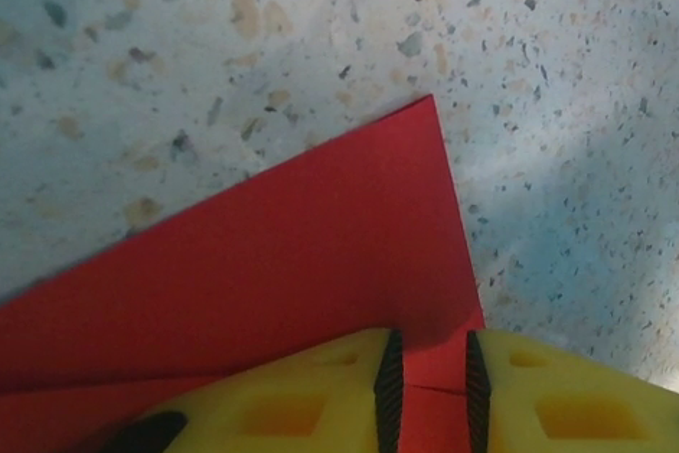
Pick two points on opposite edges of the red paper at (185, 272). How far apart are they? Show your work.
Physical size: about 6.3 cm
Edge pixels: (31, 289), (464, 243)
Size in the image = sqrt((464 - 31)^2 + (289 - 243)^2) = 435 px
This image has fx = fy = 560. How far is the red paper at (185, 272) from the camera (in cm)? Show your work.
Distance = focal length * physical size / size in the image = 560 * 6.3 / 435 = 8.1 cm
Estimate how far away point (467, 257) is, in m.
0.101
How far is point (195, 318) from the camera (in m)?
0.069
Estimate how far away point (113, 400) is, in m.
0.065
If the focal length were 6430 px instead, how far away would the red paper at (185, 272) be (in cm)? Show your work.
Distance = focal length * physical size / size in the image = 6430 * 6.3 / 435 = 93.1 cm
